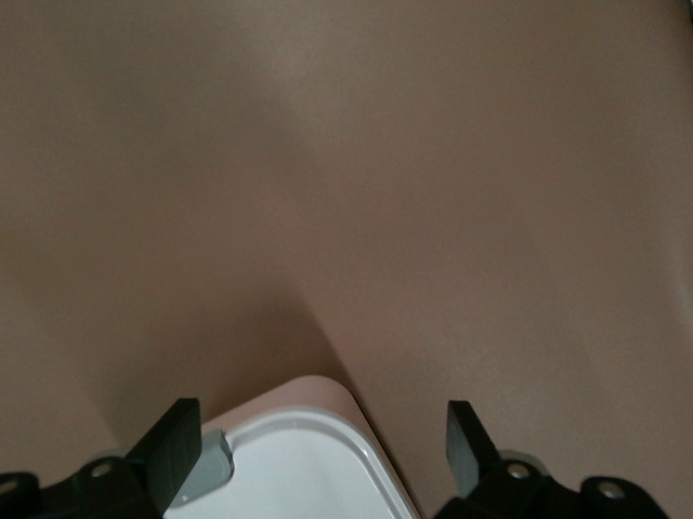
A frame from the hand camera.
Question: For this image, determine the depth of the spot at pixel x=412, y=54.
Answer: Approximately 15.3 in.

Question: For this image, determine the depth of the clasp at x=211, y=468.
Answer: Approximately 10.7 in.

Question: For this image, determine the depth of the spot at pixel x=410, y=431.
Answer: Approximately 16.7 in.

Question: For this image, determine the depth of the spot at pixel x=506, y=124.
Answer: Approximately 15.5 in.

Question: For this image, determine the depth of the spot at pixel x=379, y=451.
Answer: Approximately 11.7 in.

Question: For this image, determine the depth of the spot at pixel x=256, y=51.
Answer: Approximately 15.4 in.

